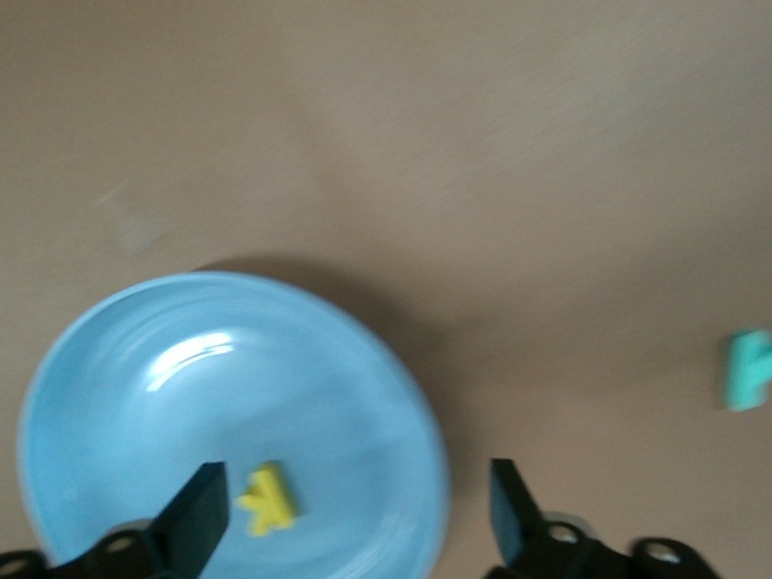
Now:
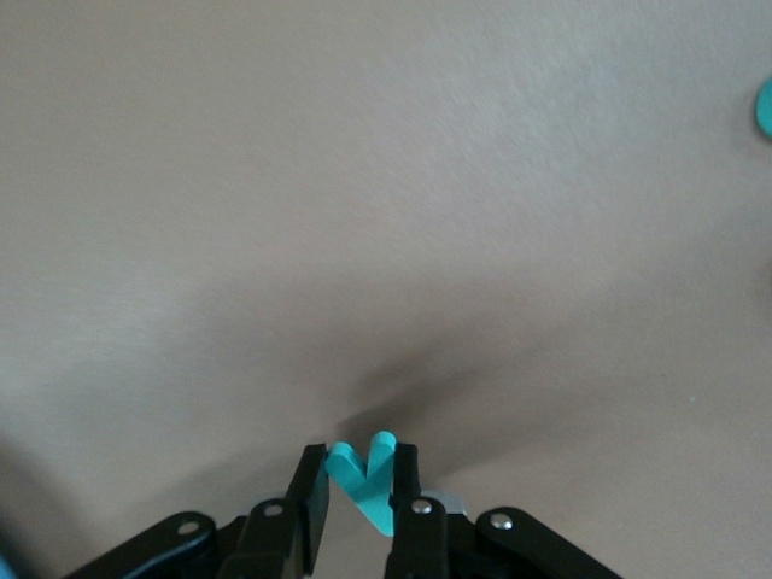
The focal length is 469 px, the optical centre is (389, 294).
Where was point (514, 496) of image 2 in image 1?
out of view
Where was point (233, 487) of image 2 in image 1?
[592, 355]
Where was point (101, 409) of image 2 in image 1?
[495, 283]
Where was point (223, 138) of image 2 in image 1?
[645, 65]
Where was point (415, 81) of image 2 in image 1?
out of view
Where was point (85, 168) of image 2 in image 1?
[522, 81]
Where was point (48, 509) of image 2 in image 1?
[435, 362]
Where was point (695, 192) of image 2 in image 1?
out of view
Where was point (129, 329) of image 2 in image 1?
[533, 218]
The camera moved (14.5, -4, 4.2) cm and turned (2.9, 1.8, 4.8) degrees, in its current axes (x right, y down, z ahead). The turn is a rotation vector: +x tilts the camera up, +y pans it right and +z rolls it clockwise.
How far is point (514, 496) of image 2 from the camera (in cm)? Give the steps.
Match in image 1: out of view, so can't triangulate
Estimated depth ≈ 16.6 cm
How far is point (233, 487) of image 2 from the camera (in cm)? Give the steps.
Match in image 1: (592, 355)
Lens distortion: small
With the camera's turn undone = (592, 355) rotated by (-2.9, -1.8, -4.8) degrees = (581, 362)
Shift in x = 581 − 233 = 348 px
Pixels from centre = 581 − 389 = 192 px
Depth = (focal length × move right − pixels from centre × move ahead) / shift = (469 × 14.5 − 192 × 4.2) / 348 = (6800.5 − 806.4) / 348 = 5994.1 / 348 = 17.2 cm
